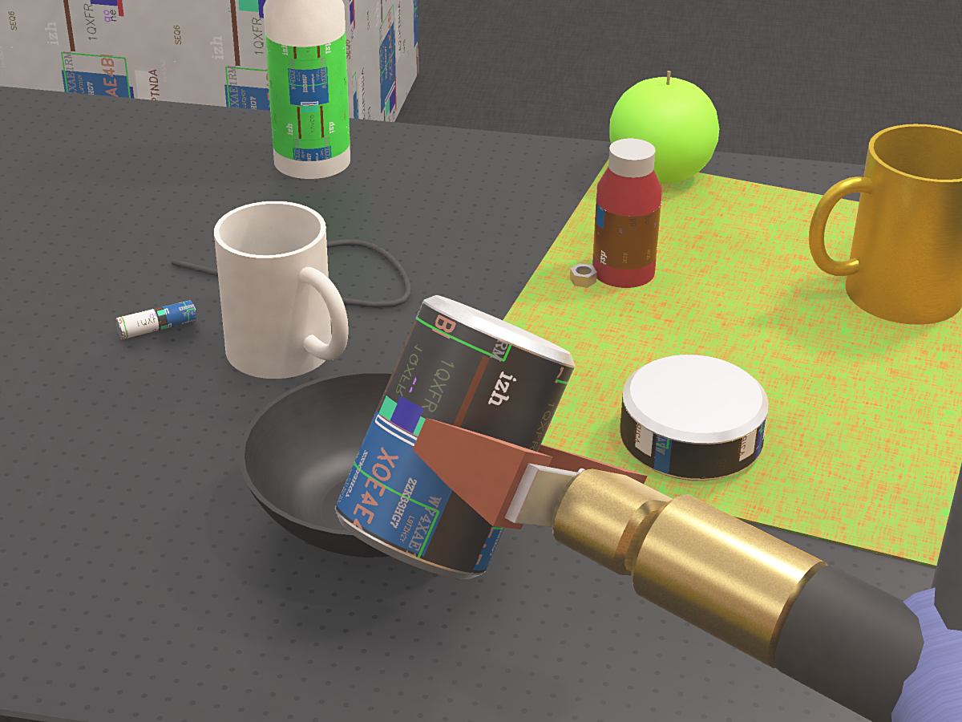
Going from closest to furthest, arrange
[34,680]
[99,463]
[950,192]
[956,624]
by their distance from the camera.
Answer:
1. [956,624]
2. [34,680]
3. [99,463]
4. [950,192]

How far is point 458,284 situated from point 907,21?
2587 mm

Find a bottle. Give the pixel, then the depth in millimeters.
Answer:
(627,216), 1064 millimeters

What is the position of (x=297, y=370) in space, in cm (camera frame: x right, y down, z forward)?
(-11.5, 0.6, 101.0)

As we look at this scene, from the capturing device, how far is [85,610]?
840 mm

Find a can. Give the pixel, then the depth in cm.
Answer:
(693, 417), 92.1 cm

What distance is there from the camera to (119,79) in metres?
2.712

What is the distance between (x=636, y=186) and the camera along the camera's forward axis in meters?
1.057

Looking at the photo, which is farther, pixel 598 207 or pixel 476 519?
pixel 598 207

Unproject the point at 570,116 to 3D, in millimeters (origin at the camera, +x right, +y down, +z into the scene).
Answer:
(169, -461, 3041)

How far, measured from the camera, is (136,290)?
1091 mm

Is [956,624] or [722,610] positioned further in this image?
[722,610]

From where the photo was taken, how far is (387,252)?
112.7cm

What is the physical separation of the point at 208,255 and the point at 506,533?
0.355 m

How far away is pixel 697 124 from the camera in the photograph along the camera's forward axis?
1.171m

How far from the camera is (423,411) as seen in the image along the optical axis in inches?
27.26

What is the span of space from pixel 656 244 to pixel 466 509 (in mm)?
442

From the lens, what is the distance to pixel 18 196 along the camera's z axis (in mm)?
1192

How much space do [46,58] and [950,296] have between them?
6.595 ft
